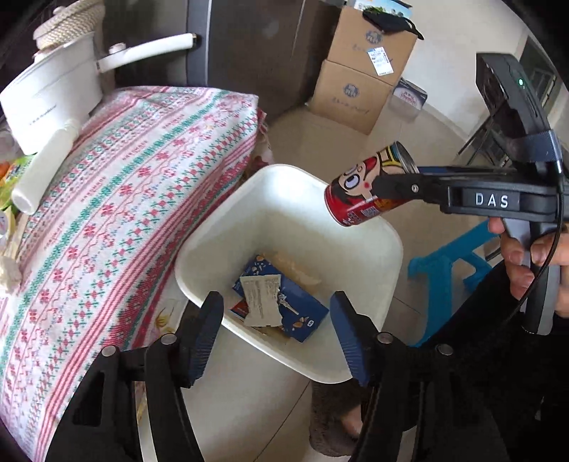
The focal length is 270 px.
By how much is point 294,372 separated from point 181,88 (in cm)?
61.1

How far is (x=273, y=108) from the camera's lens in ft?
2.427

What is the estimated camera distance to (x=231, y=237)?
0.994ft

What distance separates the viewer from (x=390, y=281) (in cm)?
24.2

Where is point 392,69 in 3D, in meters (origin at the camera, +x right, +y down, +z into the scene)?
(0.494, -0.745, 0.642)

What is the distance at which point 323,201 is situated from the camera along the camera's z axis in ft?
1.022

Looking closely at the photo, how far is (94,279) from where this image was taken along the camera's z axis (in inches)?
5.35

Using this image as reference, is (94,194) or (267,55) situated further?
(267,55)

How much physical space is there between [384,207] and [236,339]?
38.4cm

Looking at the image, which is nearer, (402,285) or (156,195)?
(156,195)

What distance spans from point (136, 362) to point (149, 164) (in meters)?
0.216

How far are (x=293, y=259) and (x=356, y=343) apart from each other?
15.56 inches

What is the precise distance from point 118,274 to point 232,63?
0.530 meters

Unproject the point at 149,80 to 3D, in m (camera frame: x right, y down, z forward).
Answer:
(-0.372, -0.463, 0.428)

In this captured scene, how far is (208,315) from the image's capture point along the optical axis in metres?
0.083

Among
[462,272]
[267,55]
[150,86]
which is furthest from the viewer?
[462,272]

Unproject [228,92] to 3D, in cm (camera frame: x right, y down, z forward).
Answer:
(-7.7, -22.7, 27.8)

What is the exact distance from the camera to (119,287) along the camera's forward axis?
13.7 cm

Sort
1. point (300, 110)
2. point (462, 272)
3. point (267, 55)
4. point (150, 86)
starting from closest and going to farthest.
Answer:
1. point (150, 86)
2. point (267, 55)
3. point (462, 272)
4. point (300, 110)

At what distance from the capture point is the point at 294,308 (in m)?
0.413

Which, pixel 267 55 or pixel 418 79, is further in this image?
pixel 418 79

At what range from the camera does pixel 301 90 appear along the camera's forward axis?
2.794 ft

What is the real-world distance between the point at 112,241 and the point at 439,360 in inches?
9.07
